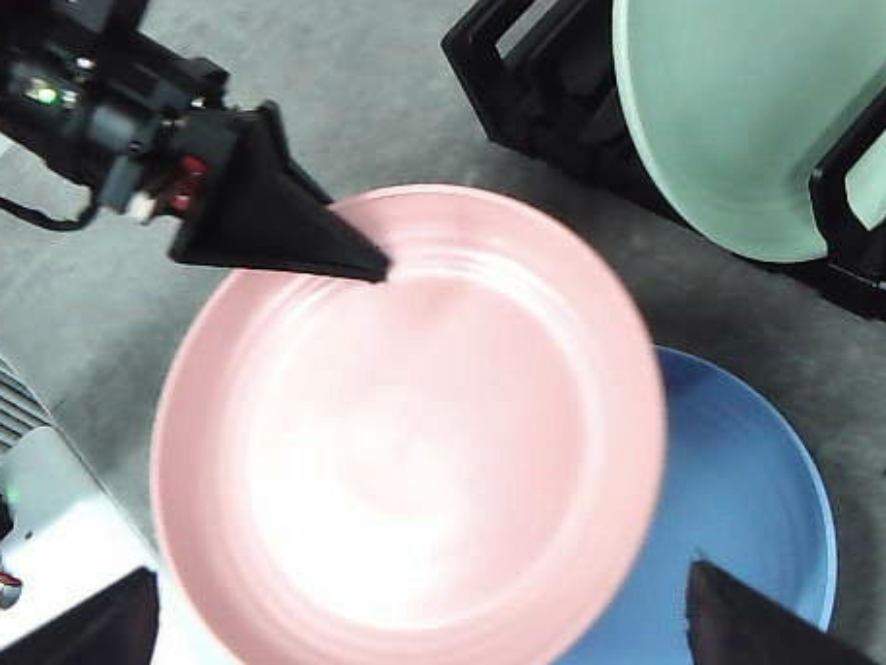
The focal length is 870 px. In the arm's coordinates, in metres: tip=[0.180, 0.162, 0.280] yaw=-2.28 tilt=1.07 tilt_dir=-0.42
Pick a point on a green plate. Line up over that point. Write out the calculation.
Green plate: pixel (776, 78)
Spot straight below the gripper: below the image
Offset right in the image ≈ 0.084 m
Offset up in the image ≈ 0.279 m
Image right, in the arm's axes = (cos(yaw), sin(yaw)) = (cos(-2.28), sin(-2.28)) = (-0.651, -0.759)
Image up, in the arm's axes = (-sin(yaw), cos(yaw)) = (0.759, -0.651)
Move = offset right * image right + offset up * image up = 0.084 * (-0.651, -0.759) + 0.279 * (0.759, -0.651) = (0.157, -0.245) m
Target = tip + move = (0.180, 0.162) + (0.157, -0.245) = (0.337, -0.083) m
Length of the move = sqrt(0.157^2 + (-0.245)^2) = 0.291 m
Lined up before moving (within 0.02 m)? 0.291 >= 0.02, so no
